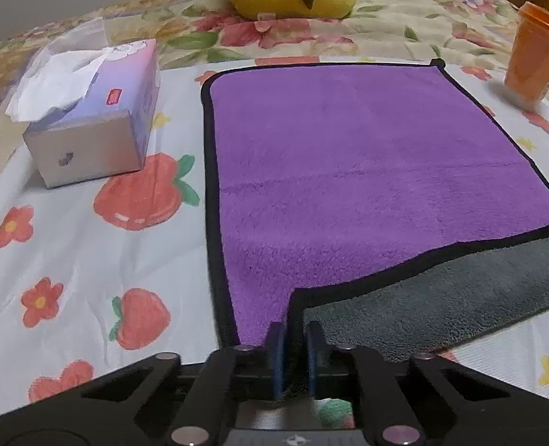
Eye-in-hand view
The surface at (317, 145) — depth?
Maybe 10.7 inches.
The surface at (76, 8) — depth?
Maybe 46.5 inches.
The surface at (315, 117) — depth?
Maybe 11.8 inches.
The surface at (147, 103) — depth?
Maybe 11.2 inches.
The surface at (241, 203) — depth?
Maybe 9.0 inches.
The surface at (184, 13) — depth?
Maybe 24.0 inches.
